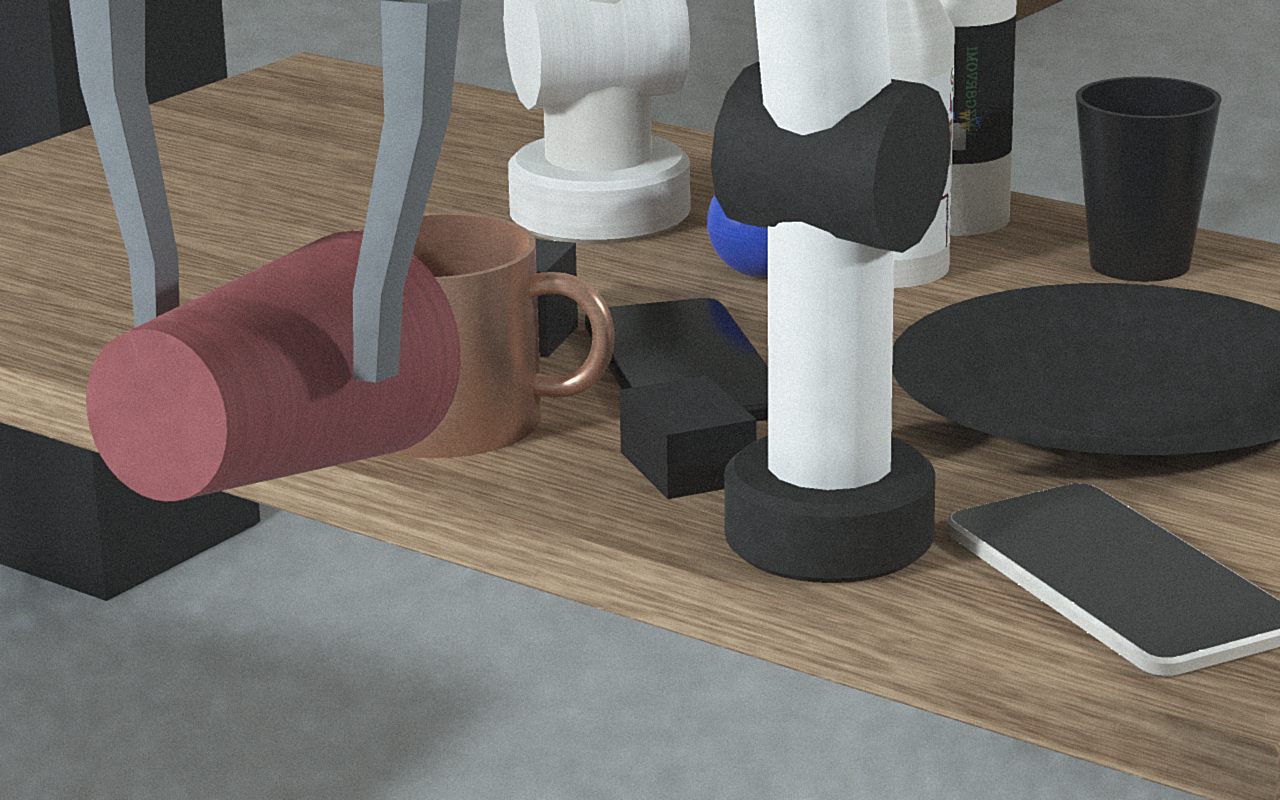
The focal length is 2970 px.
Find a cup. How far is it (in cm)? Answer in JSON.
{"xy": [1144, 172], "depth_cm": 148.4}
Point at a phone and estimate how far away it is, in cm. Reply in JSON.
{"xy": [1122, 578], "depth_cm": 117.8}
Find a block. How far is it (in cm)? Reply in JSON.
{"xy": [683, 434], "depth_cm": 126.7}
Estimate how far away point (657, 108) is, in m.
4.370
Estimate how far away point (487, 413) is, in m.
1.320
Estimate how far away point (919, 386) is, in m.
1.352
